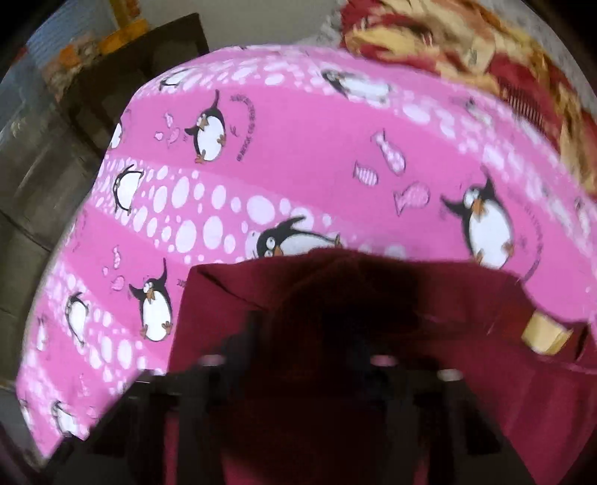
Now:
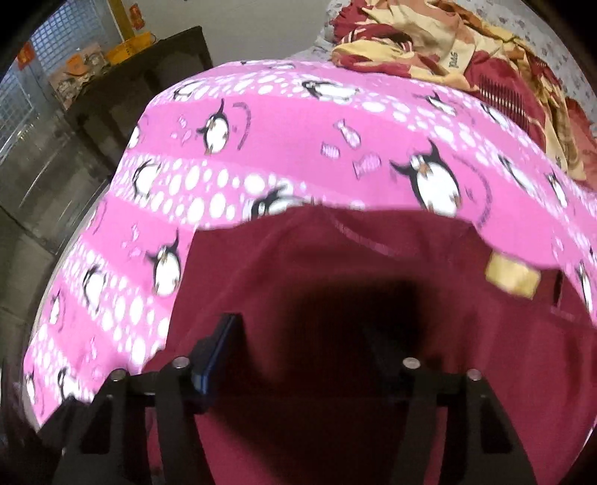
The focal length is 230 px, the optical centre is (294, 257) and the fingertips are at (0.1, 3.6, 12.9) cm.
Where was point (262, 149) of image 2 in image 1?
[271, 163]
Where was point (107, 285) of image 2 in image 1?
[91, 318]
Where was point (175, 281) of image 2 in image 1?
[165, 325]
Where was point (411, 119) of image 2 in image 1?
[459, 135]
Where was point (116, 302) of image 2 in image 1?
[102, 340]
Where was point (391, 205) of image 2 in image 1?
[437, 254]
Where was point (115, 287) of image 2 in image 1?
[100, 322]
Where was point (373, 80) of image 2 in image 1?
[401, 76]
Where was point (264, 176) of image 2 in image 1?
[274, 200]
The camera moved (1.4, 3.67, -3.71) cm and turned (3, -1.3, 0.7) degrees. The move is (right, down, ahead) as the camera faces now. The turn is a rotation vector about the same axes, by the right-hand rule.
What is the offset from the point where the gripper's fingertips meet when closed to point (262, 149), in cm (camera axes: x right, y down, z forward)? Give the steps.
In image 1: (271, 163)
Lens distortion: too large to triangulate
Depth ≈ 16.9 cm
Right of the camera ≈ -2.6 cm
Down from the camera ≈ -8.6 cm
Offset = (right, down, depth) − fingertips = (-2.6, -8.6, 16.9) − (0.1, 3.6, 12.9) = (-2.7, -12.2, 4.0) cm
Between the fingers? no
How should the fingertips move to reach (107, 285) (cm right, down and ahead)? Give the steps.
In image 1: (91, 318)
Lens distortion: too large to triangulate
Depth ≈ 18.4 cm
Right of the camera ≈ -19.9 cm
Down from the camera ≈ 3.0 cm
Offset = (right, down, depth) − fingertips = (-19.9, 3.0, 18.4) − (0.1, 3.6, 12.9) = (-20.0, -0.6, 5.5) cm
Between the fingers? no
